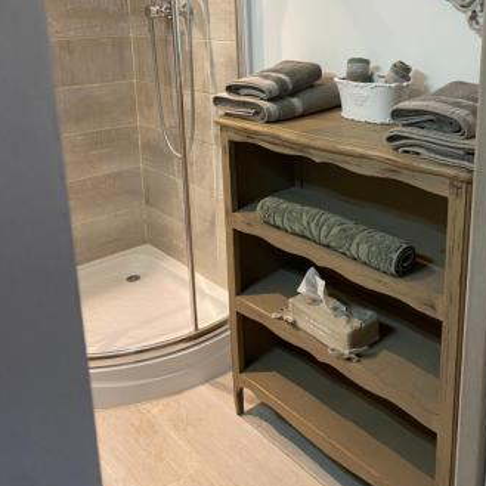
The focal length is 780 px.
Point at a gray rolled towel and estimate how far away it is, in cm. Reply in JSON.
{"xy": [339, 235], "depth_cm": 208.2}
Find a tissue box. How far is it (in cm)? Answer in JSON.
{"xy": [334, 324], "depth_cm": 217.3}
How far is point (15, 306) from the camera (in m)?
1.142
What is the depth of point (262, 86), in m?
2.185
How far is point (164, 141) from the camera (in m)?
3.181
